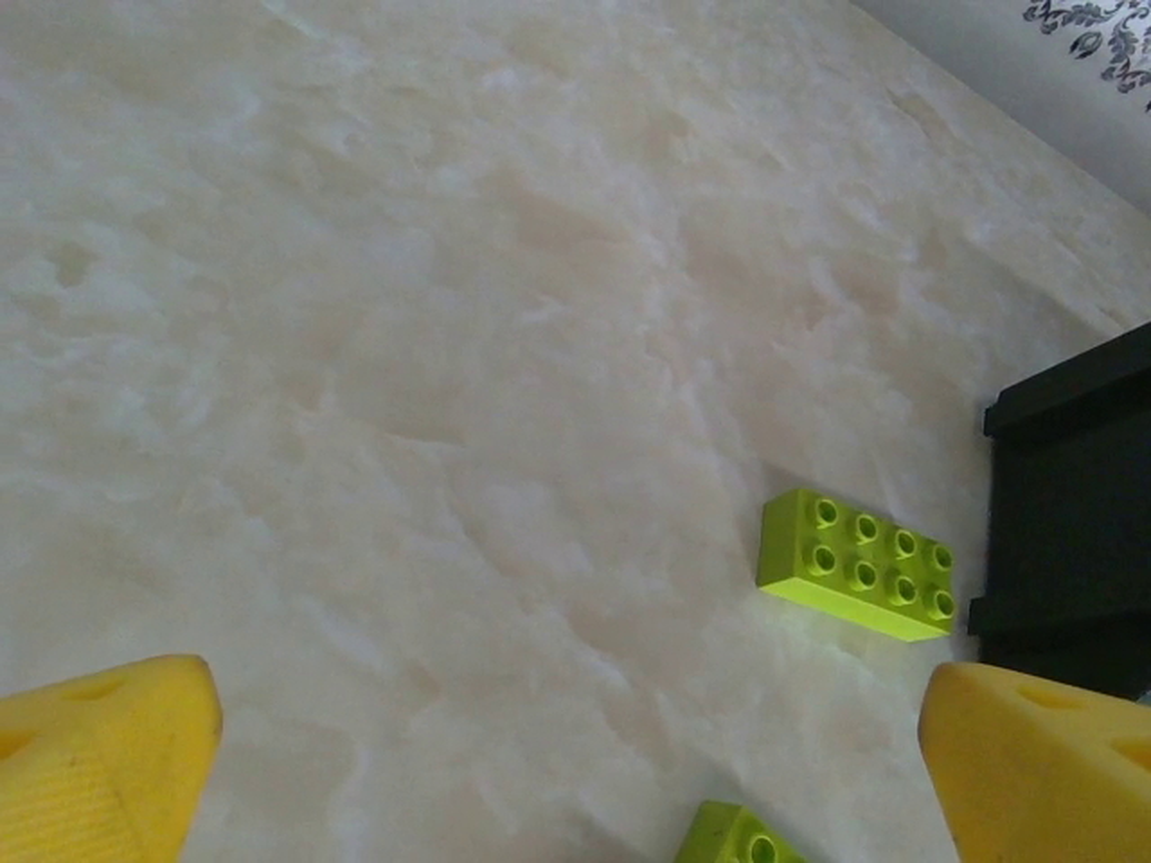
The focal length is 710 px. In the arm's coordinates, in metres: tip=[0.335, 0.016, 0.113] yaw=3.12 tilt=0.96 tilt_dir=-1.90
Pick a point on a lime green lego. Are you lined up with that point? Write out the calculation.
Lime green lego: pixel (837, 558)
Where the gripper would land, going straight down: (407, 729)
Error right in the picture ~ 0.123 m
Error up in the picture ~ 0.051 m
Picture right, in the arm's axes = (cos(yaw), sin(yaw)) = (cos(3.12), sin(3.12)) = (-1.000, 0.022)
Picture up, in the arm's axes = (-sin(yaw), cos(yaw)) = (-0.022, -1.000)
Move = error right * picture right + error up * picture up = 0.123 * (-1.000, 0.022) + 0.051 * (-0.022, -1.000) = (-0.124, -0.048) m
Target = tip + move = (0.335, 0.016) + (-0.124, -0.048) = (0.211, -0.032) m
Distance to move = sqrt((-0.124)**2 + (-0.048)**2) = 0.133 m
Lined up (within 0.02 m)? 0.133 >= 0.02, so no
